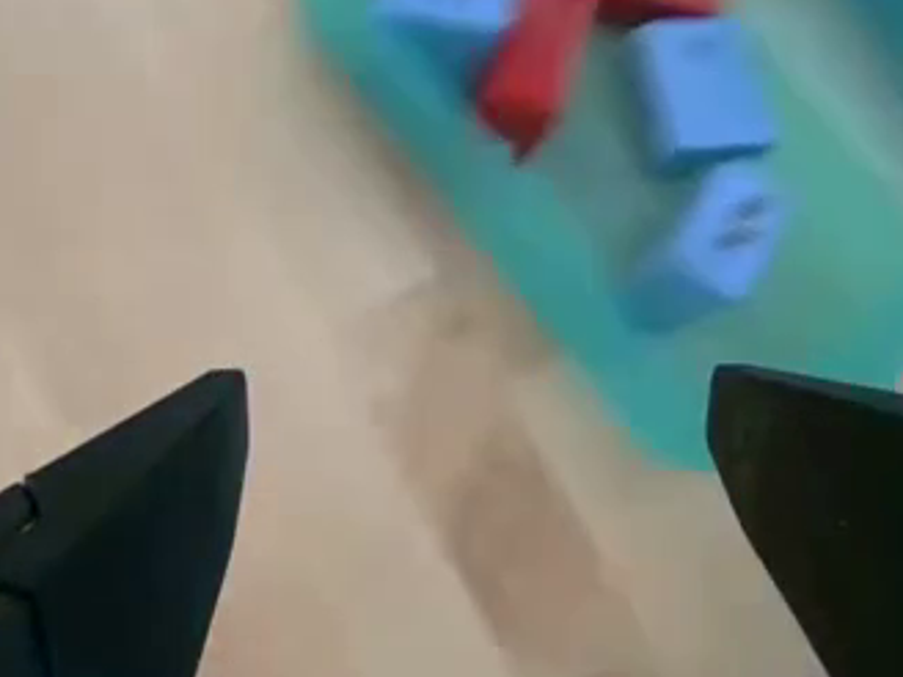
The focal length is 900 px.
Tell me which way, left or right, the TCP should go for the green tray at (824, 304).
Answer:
Right.
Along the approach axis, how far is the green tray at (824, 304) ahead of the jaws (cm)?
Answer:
Approx. 23.5 cm.
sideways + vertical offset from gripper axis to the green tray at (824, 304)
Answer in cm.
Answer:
Right 15.8 cm, down 8.9 cm.
